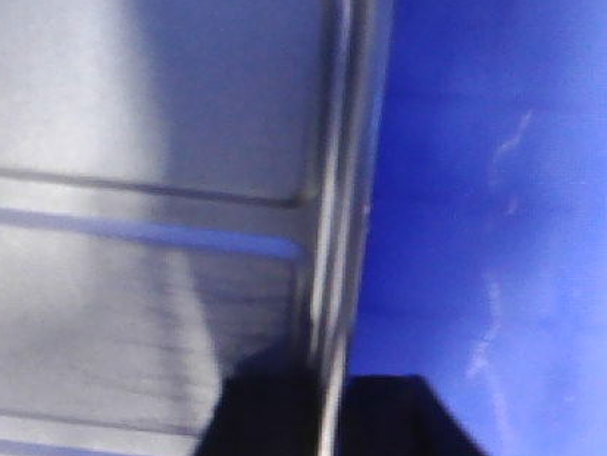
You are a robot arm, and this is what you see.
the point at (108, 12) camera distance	104mm
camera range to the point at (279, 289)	111mm
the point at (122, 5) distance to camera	104mm
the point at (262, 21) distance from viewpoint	103mm
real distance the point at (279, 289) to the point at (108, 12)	47mm
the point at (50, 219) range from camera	112mm
